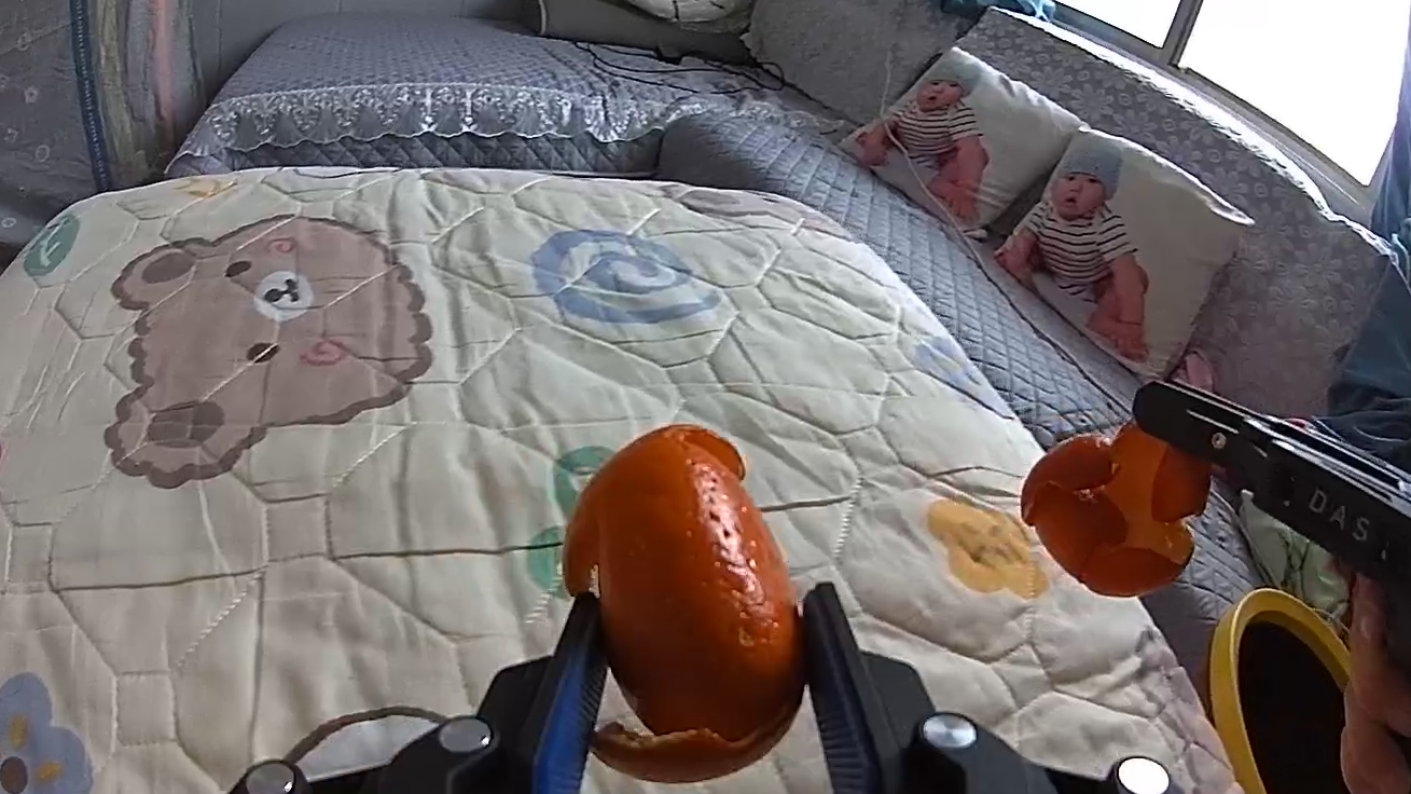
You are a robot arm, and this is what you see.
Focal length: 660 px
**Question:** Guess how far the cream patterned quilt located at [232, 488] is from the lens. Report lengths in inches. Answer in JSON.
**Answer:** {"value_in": 8.7}

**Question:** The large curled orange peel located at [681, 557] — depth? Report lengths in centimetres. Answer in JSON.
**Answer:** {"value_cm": 10.7}

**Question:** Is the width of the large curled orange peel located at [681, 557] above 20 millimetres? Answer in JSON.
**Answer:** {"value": true}

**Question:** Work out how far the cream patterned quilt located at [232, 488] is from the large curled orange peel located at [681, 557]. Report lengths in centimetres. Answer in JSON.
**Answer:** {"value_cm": 22.0}

